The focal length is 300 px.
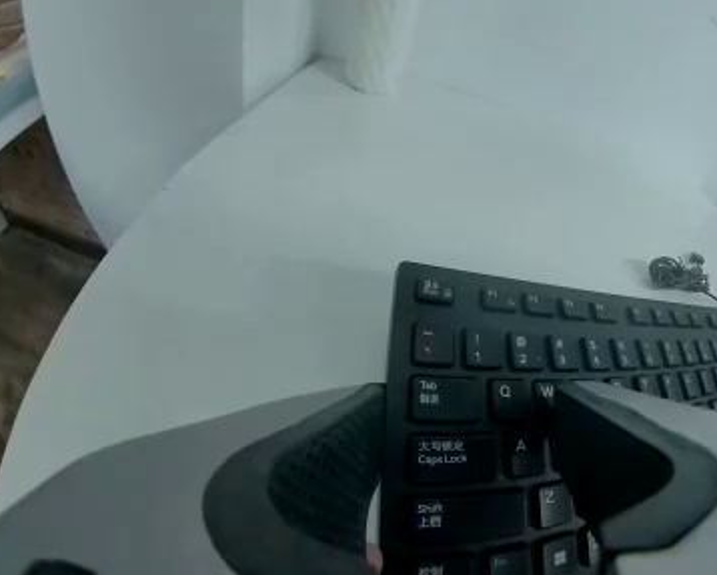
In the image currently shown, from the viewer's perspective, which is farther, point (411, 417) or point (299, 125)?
point (299, 125)

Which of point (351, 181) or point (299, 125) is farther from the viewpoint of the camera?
point (299, 125)

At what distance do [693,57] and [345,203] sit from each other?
1.833 feet

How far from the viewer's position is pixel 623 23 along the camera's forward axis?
19.9cm

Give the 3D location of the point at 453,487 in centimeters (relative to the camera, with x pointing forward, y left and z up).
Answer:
(8.6, -2.5, -6.4)

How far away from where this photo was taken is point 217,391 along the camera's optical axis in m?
0.136

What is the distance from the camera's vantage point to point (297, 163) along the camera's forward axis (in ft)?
0.741

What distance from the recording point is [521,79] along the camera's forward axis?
320 millimetres

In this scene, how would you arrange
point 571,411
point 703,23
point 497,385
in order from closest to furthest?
point 571,411 → point 497,385 → point 703,23

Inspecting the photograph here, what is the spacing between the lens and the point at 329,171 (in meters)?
0.223

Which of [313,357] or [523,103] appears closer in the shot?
[313,357]

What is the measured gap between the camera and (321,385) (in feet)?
0.460

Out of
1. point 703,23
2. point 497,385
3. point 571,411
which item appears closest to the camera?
point 571,411

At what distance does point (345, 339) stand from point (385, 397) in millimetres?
55

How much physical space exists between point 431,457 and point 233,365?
9.5cm

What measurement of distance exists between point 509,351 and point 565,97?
1.474 feet

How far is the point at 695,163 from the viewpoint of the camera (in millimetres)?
298

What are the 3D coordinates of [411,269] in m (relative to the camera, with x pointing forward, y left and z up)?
(0.108, -0.019, 0.006)

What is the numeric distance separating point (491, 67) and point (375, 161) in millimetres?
272

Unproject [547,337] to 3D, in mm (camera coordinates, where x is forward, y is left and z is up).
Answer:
(94, -66, -20)

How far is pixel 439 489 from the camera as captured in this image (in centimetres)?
8.6

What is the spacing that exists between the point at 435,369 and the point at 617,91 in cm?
50.2

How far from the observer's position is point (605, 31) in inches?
8.65
